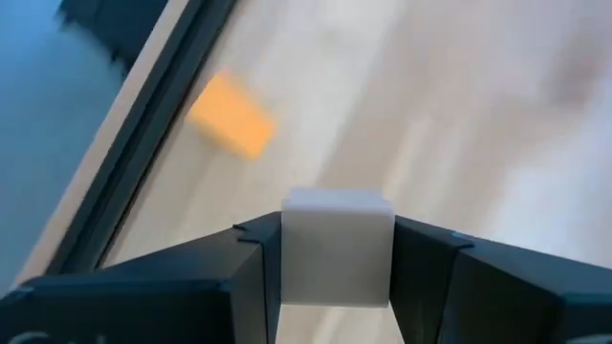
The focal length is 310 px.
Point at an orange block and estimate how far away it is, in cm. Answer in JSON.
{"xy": [232, 116], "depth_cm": 19.6}
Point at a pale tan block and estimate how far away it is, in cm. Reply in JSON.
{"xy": [337, 246], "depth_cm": 9.3}
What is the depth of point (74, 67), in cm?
92.8
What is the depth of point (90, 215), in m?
0.191
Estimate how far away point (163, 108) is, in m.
0.194
